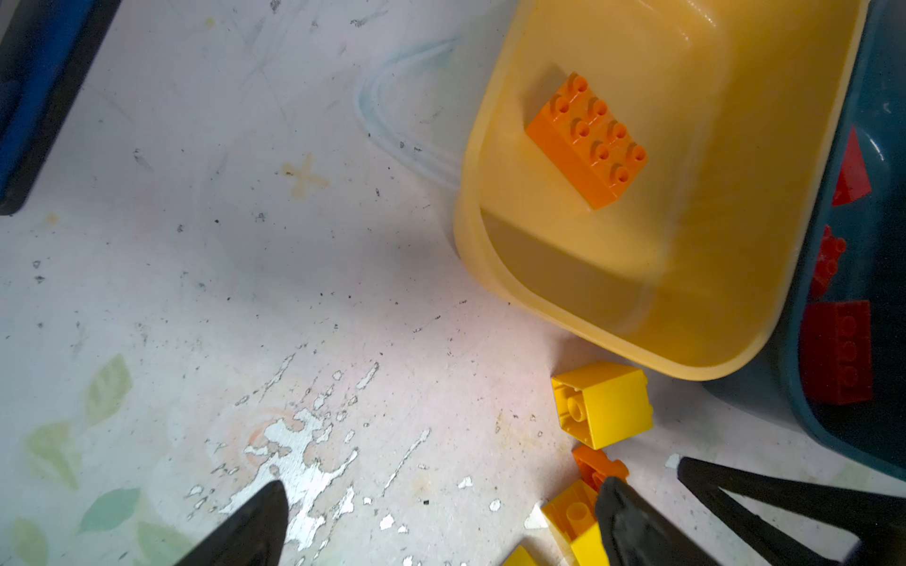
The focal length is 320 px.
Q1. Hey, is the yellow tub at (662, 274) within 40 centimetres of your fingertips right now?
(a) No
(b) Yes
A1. (b) Yes

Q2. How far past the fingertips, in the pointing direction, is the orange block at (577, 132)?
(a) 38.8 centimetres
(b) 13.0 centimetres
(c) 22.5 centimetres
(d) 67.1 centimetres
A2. (b) 13.0 centimetres

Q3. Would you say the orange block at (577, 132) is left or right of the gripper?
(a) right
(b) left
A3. (a) right

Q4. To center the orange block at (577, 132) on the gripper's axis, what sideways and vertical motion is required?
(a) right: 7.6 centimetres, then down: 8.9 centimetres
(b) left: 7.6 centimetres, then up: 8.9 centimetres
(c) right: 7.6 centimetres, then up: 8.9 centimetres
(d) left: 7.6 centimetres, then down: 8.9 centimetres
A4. (c) right: 7.6 centimetres, then up: 8.9 centimetres

